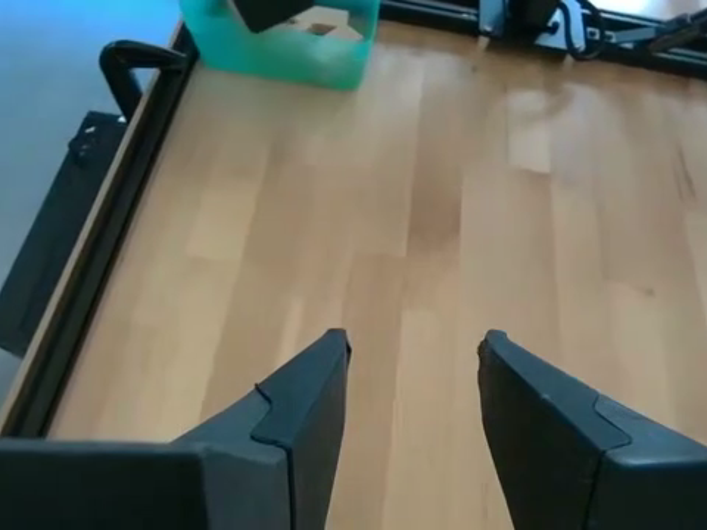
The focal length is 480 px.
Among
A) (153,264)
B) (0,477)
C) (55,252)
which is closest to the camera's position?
(0,477)

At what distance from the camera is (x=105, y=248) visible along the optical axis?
1.313ft

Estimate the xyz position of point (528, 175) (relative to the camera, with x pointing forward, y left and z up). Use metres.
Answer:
(0.492, -0.182, 0.093)

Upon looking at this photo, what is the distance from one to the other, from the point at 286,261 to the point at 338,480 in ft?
0.602

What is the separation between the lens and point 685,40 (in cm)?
55.1

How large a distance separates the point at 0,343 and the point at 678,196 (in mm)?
914

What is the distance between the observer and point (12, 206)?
1374mm

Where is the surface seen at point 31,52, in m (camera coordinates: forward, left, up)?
(1.677, 1.111, 0.735)

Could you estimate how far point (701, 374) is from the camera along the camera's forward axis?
0.404 meters

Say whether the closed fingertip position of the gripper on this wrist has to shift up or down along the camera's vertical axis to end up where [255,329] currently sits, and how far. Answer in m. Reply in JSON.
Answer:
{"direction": "down", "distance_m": 0.032}

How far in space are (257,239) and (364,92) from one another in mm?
218

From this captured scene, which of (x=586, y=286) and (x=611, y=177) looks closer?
(x=586, y=286)

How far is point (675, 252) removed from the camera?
18.24 inches

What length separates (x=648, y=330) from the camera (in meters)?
0.420

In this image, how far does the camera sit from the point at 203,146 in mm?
470

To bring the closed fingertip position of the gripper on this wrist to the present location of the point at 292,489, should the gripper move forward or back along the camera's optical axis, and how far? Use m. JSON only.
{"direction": "back", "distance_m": 0.050}

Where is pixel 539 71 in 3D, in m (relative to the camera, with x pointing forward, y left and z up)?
(0.570, -0.226, 0.235)

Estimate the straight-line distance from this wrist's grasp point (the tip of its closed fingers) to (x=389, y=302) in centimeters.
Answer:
30.2

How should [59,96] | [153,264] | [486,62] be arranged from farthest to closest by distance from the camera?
[59,96]
[486,62]
[153,264]

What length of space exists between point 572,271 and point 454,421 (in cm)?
18.8

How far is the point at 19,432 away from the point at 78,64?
1.719 meters

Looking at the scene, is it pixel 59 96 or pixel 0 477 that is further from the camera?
pixel 59 96

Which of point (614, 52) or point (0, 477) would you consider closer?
point (0, 477)

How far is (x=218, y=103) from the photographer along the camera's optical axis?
497 millimetres

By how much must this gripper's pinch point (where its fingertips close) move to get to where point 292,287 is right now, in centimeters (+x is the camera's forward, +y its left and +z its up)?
(30.0, 6.5, 0.1)

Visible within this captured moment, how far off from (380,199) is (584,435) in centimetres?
40.9

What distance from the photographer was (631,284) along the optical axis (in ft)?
1.446
